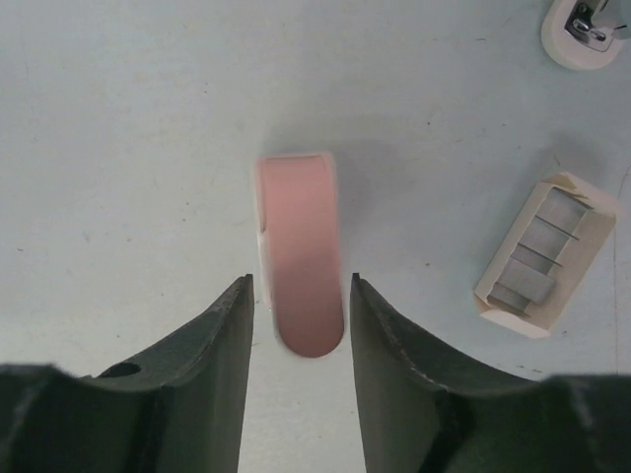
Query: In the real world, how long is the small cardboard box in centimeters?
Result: 6.5
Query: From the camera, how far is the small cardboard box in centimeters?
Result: 17.5
